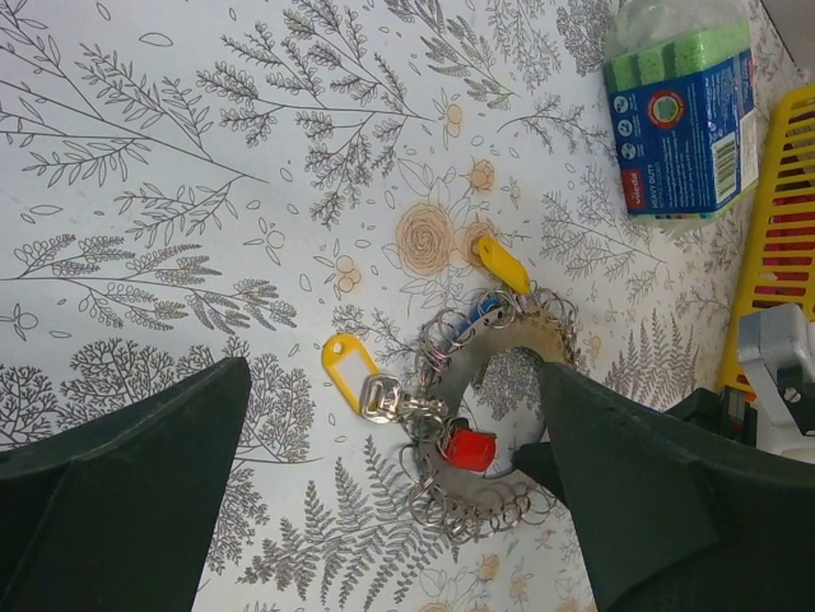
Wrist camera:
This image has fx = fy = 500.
<question>From the gripper camera's point of view, where exactly is the red key? Please answer with x, y, z in centimetres using the axes x right, y up, z backward.</question>
<answer>(4.4, -8.1, -29.3)</answer>
